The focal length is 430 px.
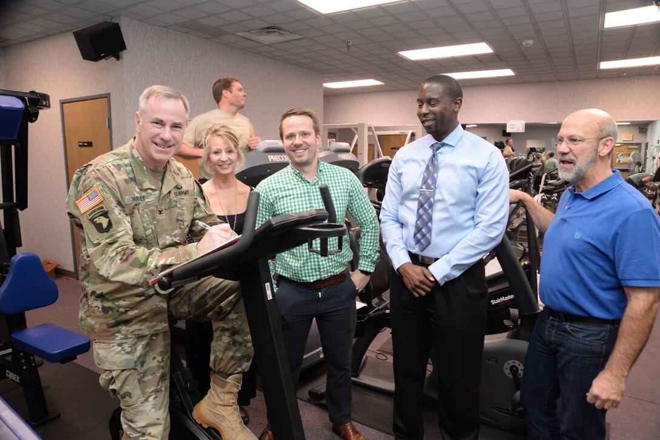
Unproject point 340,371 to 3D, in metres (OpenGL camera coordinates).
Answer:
(0.05, -0.77, -2.19)

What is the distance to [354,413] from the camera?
261cm

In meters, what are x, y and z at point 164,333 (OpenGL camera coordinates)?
(-0.64, -0.44, -1.65)

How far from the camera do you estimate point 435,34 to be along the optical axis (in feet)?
20.1

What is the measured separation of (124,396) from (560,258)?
1.68 metres

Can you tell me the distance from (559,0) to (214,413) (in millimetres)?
5361

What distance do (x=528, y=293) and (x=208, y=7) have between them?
4.55 metres

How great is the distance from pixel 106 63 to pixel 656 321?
666cm

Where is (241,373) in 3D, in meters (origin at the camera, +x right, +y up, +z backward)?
(-0.35, -0.61, -1.71)

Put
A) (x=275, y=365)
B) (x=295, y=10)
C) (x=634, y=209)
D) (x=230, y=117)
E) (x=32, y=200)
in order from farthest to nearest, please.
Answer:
(x=32, y=200)
(x=295, y=10)
(x=230, y=117)
(x=634, y=209)
(x=275, y=365)

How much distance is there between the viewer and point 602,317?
1.53m

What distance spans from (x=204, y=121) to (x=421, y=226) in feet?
7.52

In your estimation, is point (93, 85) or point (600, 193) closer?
point (600, 193)

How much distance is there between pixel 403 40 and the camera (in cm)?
642

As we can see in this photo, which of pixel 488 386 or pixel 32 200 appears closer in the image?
pixel 488 386

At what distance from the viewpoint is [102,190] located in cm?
147

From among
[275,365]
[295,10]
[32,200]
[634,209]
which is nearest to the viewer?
[275,365]

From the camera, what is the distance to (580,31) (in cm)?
589

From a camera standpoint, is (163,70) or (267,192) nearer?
(267,192)

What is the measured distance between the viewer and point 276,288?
82.0 inches

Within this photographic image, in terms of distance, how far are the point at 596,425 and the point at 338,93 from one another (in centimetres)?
1101

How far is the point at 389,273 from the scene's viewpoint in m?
2.94

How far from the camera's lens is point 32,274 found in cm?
236
